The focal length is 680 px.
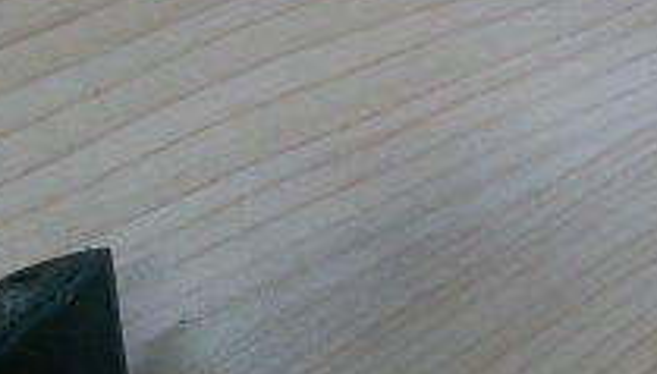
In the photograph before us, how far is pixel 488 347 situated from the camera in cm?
9.6

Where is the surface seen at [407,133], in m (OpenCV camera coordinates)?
(0.014, -0.009, 0.116)

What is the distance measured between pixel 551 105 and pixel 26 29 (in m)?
0.097

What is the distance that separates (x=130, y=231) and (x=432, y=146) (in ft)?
0.166

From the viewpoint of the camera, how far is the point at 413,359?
0.317ft

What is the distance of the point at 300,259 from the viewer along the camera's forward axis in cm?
10.6

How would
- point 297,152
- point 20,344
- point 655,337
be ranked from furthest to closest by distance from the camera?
1. point 297,152
2. point 655,337
3. point 20,344

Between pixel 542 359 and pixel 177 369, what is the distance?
53mm

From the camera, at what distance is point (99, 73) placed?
128 mm

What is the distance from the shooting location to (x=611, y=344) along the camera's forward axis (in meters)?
0.095

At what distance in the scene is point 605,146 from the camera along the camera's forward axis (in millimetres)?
112

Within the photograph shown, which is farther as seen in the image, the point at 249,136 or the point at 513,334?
the point at 249,136

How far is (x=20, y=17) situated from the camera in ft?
0.447

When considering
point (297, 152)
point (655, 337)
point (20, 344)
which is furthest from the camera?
point (297, 152)

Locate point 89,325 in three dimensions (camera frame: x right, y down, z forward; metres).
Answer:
(-0.027, 0.016, 0.078)

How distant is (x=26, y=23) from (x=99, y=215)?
45 mm

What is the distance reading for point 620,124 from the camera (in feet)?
0.374

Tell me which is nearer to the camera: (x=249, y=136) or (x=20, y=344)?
(x=20, y=344)

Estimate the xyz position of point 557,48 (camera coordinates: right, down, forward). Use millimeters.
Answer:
(42, -25, 123)

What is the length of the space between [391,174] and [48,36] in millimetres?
70

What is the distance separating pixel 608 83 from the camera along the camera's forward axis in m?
0.118

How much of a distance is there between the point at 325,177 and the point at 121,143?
0.036 metres
